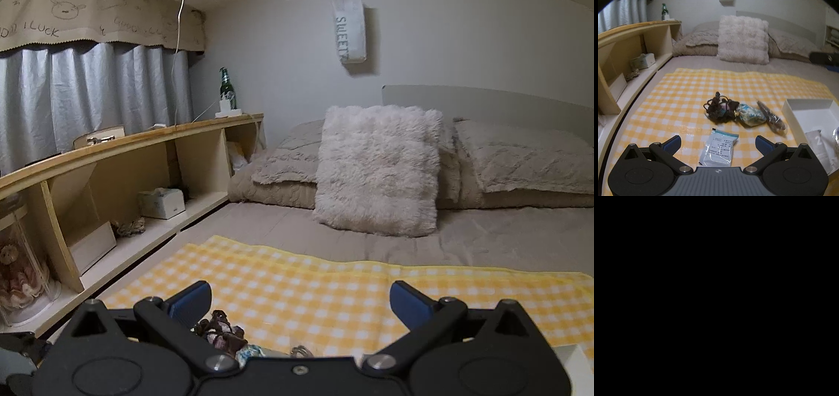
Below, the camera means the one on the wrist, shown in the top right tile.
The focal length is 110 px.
Q1. Teleop here, how wide is the printed label near (719, 149) so I can set the jaws?
A1. A gripper closing on the printed label near (719, 149) needs an opening of about 4.4 centimetres.

Q2. Quick one: depth of the printed label near (719, 149)?
A2. Measured from the camera, the printed label near (719, 149) is 23.1 centimetres away.

Q3. What's the distance from my viewpoint to the white open box near (808, 104)?
A3. The white open box near (808, 104) has a depth from the camera of 32.5 centimetres.

Q4. please estimate depth for the yellow checked cloth near (682, 96)
A4. Measured from the camera, the yellow checked cloth near (682, 96) is 38.8 centimetres away.

